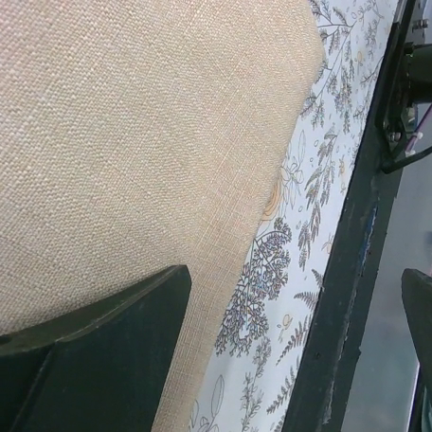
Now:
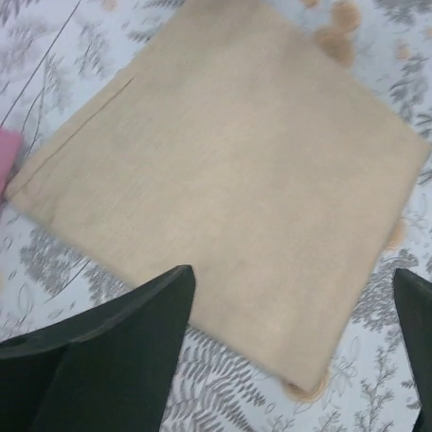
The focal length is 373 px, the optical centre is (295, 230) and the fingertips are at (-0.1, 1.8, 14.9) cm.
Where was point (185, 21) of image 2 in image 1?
out of view
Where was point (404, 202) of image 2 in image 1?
[288, 140]
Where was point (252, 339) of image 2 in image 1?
out of view
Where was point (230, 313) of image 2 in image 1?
out of view
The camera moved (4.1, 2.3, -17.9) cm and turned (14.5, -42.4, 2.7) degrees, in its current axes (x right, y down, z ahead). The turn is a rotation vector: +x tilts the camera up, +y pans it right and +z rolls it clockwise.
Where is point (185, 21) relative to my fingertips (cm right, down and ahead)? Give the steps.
Match in image 1: out of view, so can't triangulate
Estimated depth ≈ 30.1 cm
Right of the camera ≈ -9.0 cm
Down from the camera ≈ -17.1 cm
Offset = (right, down, depth) − fingertips = (-9.0, -17.1, 30.1) − (-0.1, 1.8, 14.9) = (-8.9, -18.9, 15.2) cm
Between the fingers? no
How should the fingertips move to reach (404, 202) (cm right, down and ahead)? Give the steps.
Match in image 1: (288, 140)
Lens distortion: small
Without the rotation = (288, 140) rotated by (-14.5, 42.4, -2.7) degrees = (615, 221)
Shift in x = 615 − 404 = 211 px
Pixels from centre = 615 − 295 = 320 px
Depth = (focal length × move right − pixels from centre × move ahead) / shift = (373 × 4.1 − 320 × (-17.9)) / 211 = (1529.3 − (-5728)) / 211 = 7257.3 / 211 = 34.4 cm
Right of the camera = (x − centre x) × depth / focal length = (404 − 295) × 34.4 / 373 = 10.1 cm
Down from the camera = (y − centre y) × depth / focal length = (202 − 230) × 34.4 / 373 = -2.6 cm
Offset = (right, down, depth) − fingertips = (10.1, -2.6, 34.4) − (-0.1, 1.8, 14.9) = (10.2, -4.4, 19.5) cm
Between the fingers? no
